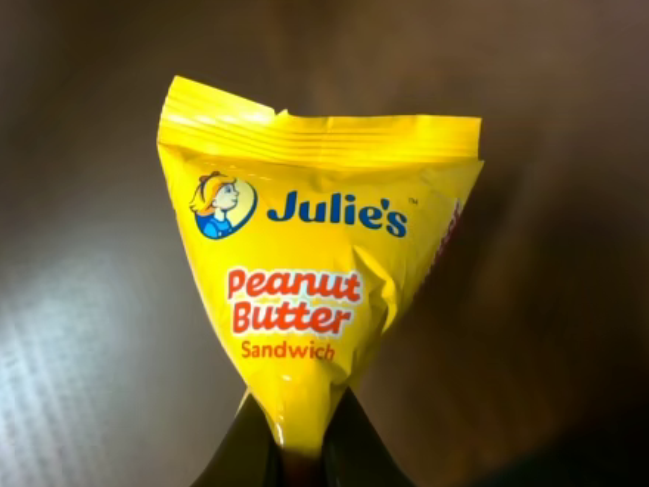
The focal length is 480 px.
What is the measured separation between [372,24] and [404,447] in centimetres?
18.1

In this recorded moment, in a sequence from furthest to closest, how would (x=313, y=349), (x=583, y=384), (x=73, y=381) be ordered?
(x=583, y=384)
(x=73, y=381)
(x=313, y=349)

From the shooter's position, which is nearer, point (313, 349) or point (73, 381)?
point (313, 349)

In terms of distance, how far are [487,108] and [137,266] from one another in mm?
164

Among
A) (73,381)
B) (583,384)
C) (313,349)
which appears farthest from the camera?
(583,384)

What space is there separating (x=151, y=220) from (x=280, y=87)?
0.078 meters

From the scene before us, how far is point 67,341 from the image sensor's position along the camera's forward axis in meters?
0.187

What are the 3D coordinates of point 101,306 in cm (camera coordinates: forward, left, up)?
(19.0, 9.1, -2.6)

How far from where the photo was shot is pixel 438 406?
20.3 cm

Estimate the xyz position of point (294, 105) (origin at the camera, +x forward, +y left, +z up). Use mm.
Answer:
(203, 13, 59)

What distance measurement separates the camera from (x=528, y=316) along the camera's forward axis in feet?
0.686

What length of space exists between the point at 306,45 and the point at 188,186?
14.3 cm

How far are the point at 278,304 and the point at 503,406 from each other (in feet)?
0.541

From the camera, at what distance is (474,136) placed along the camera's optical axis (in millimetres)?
93

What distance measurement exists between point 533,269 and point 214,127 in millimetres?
167

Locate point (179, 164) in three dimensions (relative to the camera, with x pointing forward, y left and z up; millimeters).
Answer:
(87, 27, 15)

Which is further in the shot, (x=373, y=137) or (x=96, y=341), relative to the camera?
(x=96, y=341)

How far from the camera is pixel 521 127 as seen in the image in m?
0.214

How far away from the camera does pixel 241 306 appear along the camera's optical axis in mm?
77

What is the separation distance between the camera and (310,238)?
0.077m

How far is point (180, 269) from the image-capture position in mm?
194

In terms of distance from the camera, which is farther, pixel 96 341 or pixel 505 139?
pixel 505 139

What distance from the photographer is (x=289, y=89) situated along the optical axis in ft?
0.667
